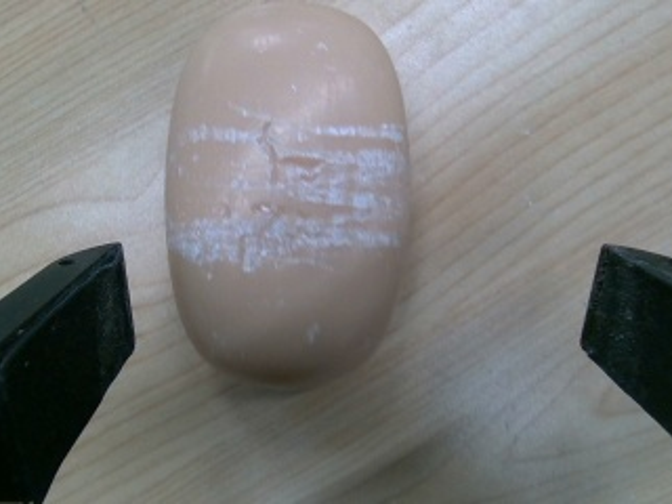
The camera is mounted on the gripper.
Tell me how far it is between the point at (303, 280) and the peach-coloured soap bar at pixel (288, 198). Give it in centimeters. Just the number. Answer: 1.8
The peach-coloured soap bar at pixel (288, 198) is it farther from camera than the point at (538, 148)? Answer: No.
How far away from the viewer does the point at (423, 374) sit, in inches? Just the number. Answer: 5.1
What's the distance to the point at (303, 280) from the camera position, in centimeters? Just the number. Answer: 9.8
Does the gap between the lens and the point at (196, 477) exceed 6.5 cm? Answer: Yes.
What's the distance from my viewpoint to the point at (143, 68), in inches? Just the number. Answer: 4.7
